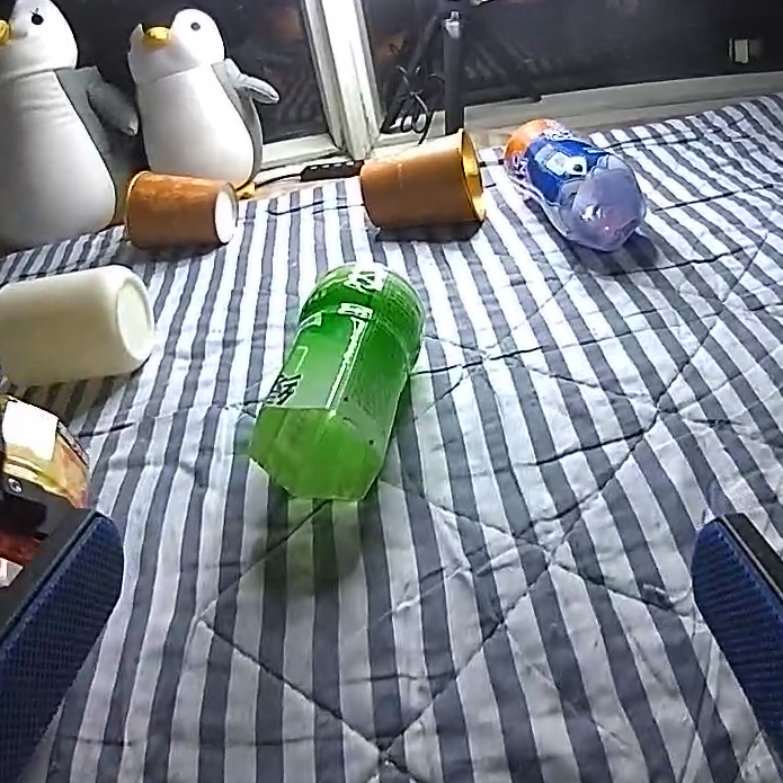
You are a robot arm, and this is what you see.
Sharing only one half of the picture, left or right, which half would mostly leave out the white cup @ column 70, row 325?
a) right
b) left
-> a
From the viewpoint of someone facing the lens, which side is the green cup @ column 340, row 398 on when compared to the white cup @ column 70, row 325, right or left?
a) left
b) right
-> a
